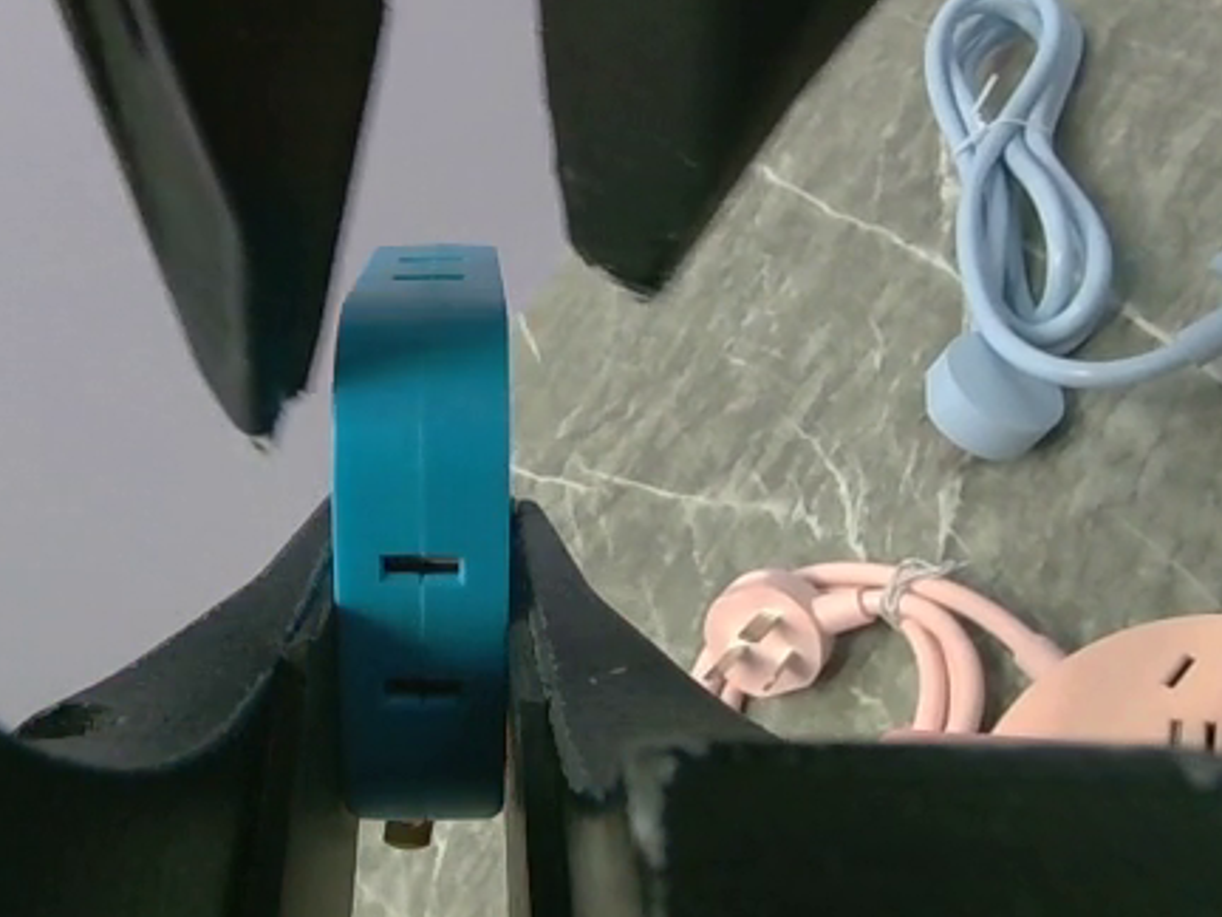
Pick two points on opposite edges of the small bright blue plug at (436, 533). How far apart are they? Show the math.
Physical span ≈ 1.7 cm
Opposite edges: (332, 533), (507, 533)
Span in pixels = 507 − 332 = 175 px
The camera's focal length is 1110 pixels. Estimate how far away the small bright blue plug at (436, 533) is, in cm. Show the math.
Distance from the camera = focal length × physical span / span in pixels = 1110 × 1.7 / 175 = 10.8 cm
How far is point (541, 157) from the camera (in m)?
0.65
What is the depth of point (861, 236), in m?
0.45
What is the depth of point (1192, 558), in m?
0.27
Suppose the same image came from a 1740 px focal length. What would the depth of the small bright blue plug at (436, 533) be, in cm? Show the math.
Distance from the camera = focal length × physical span / span in pixels = 1740 × 1.7 / 175 = 16.9 cm
